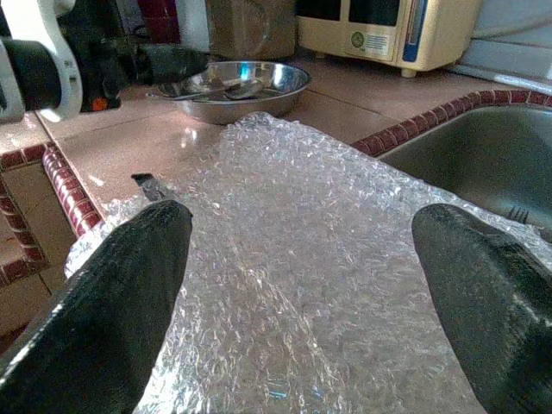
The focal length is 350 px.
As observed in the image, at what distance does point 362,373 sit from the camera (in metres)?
0.114

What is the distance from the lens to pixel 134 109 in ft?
1.305

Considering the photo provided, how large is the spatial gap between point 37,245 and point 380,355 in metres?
0.358

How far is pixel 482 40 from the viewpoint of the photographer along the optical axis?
49.3cm

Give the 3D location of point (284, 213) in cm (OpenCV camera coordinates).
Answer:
(0.4, 0.5, 18.3)

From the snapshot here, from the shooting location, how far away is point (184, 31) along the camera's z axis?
1.971ft

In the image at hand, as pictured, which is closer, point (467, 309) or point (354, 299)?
point (467, 309)

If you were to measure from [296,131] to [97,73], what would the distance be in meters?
0.148

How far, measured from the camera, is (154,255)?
0.076m

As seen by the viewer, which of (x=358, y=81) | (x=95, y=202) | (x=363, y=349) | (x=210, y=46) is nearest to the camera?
(x=363, y=349)

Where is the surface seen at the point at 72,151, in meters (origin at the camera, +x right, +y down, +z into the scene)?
(-0.185, -0.047, 0.311)

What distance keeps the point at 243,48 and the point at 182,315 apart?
1.464ft

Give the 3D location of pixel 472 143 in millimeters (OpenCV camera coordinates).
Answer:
(243, -74, 424)

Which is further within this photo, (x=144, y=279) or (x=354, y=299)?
(x=354, y=299)

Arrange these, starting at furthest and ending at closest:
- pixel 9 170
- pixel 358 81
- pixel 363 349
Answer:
pixel 358 81
pixel 9 170
pixel 363 349

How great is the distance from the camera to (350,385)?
11.2 cm

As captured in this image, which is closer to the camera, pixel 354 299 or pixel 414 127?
pixel 354 299

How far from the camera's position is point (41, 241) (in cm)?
34.5

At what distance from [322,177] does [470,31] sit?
1.392ft

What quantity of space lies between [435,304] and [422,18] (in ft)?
1.340

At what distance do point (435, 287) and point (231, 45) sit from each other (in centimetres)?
49.9

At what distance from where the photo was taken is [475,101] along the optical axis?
0.409m

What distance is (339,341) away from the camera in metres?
0.124
